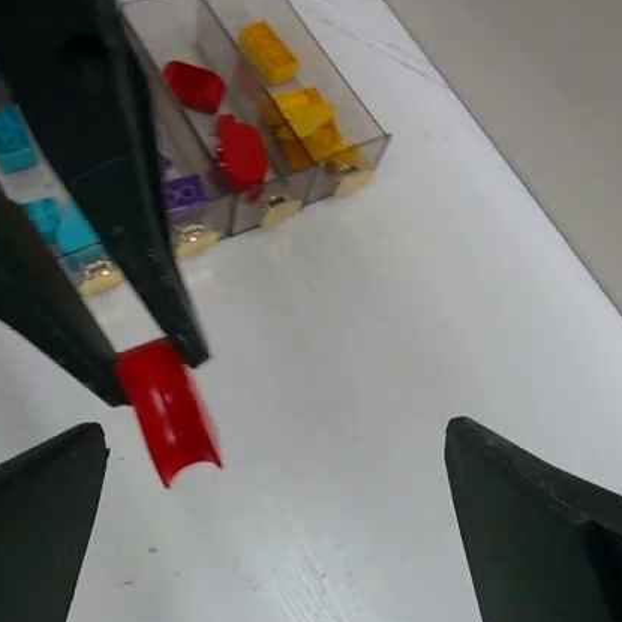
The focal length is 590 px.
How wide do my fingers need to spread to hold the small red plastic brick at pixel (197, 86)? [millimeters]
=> roughly 37 millimeters
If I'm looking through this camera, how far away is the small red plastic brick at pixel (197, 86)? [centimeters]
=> roughly 55.5 centimeters
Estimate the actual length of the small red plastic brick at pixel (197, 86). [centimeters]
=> roughly 5.5 centimeters
